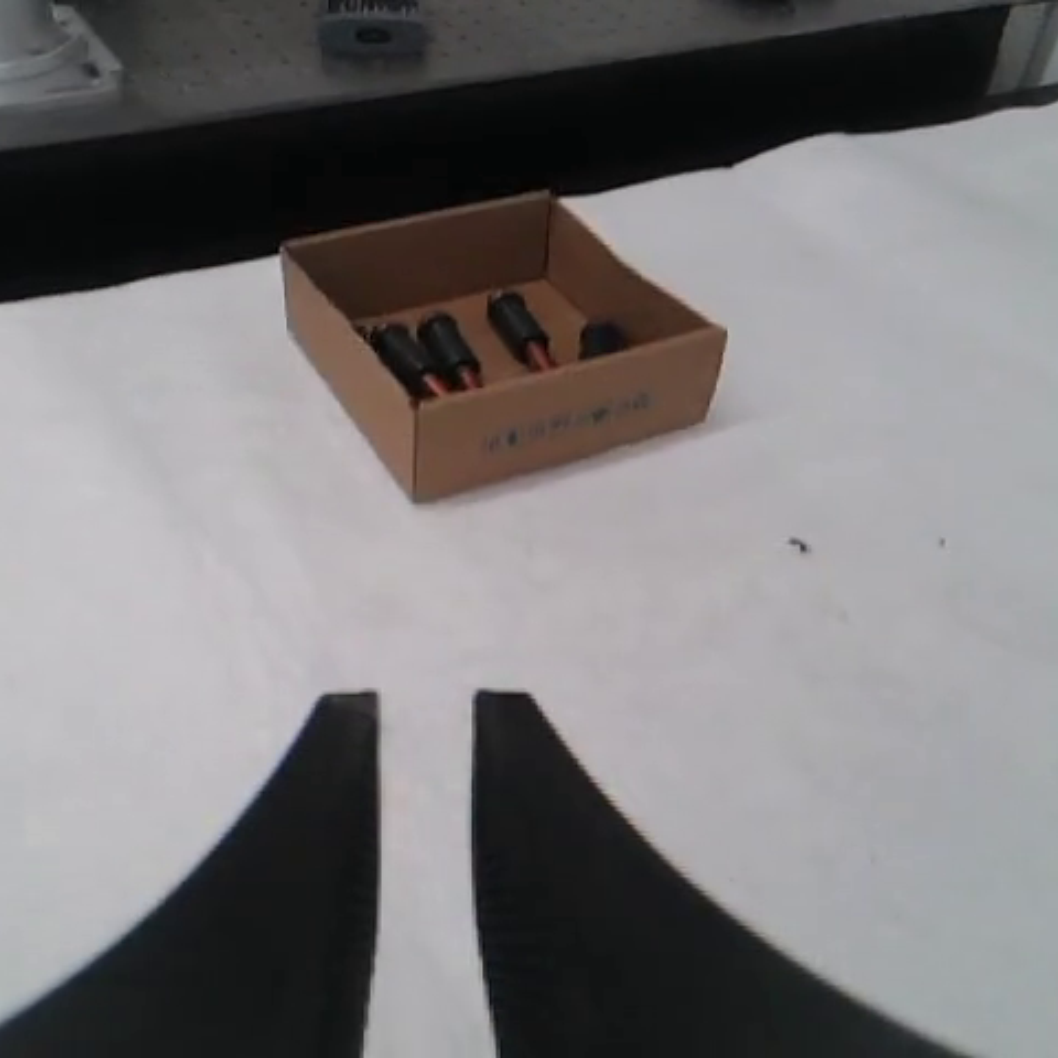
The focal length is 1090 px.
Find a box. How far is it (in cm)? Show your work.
Position in the image: (556, 426)
Opposite edges: (322, 377), (685, 305)
Size in pixels = sqrt((685 - 322)^2 + (377 - 305)^2) = 370 px
True size: about 16.6 cm
Depth = focal length * true size / size in pixels = 1090 * 16.6 / 370 = 48.9 cm
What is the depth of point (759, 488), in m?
0.460
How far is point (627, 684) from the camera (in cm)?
37.6
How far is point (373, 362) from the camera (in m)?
0.438
